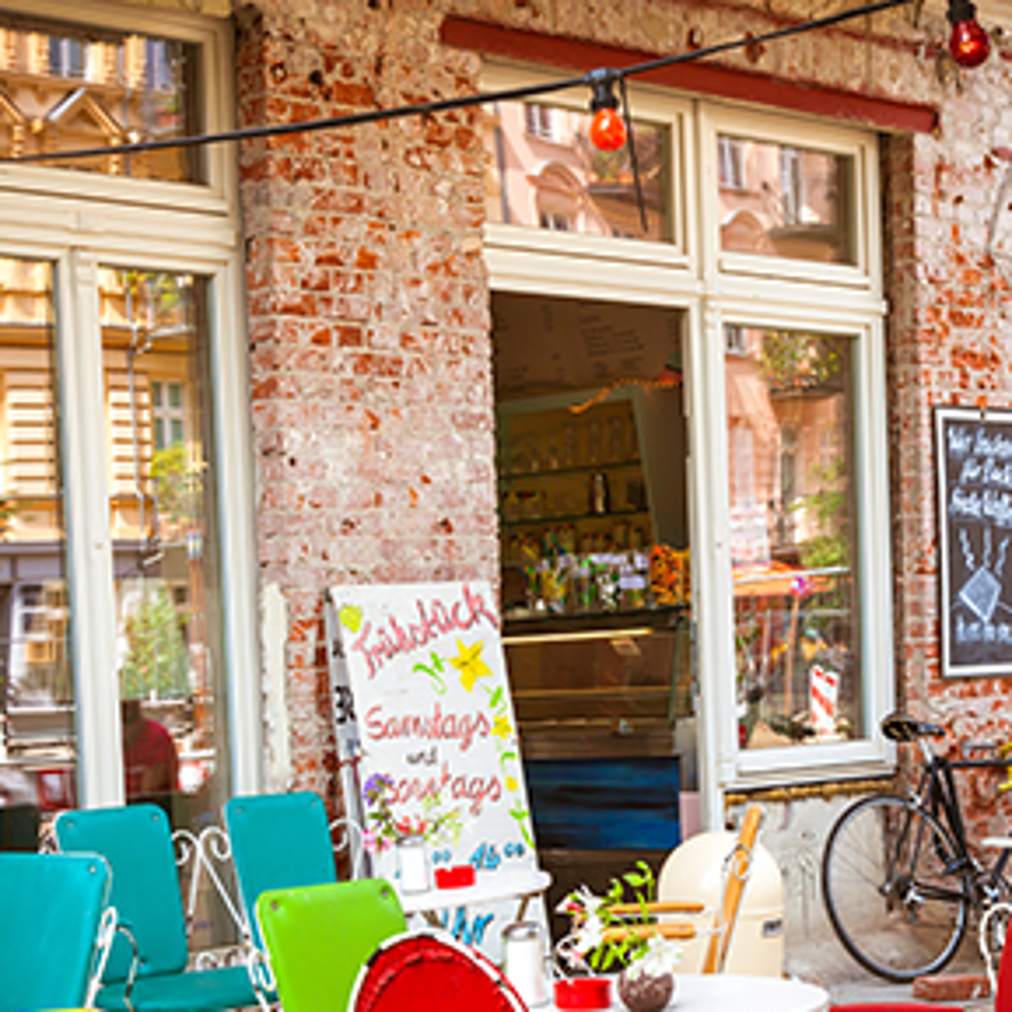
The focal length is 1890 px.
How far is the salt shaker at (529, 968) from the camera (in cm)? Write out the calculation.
Endpoints: (524, 920), (530, 1006)
True size ≈ 17.8 cm
Apparent size = √((530 - 524)² + (1006 - 920)²) = 86 px
Distance = focal length × true size / apparent size = 1890 × 17.8 / 86 = 391.2 cm
